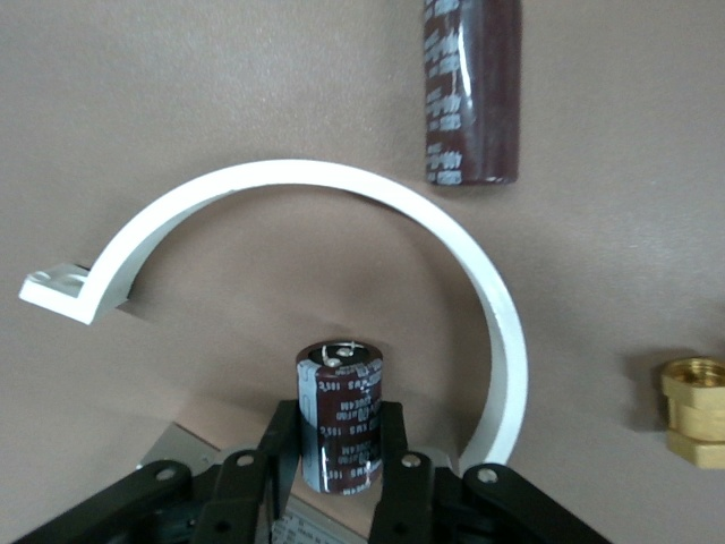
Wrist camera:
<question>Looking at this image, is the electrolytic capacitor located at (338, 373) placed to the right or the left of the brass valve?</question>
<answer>left</answer>
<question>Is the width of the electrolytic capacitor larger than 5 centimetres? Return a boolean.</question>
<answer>false</answer>
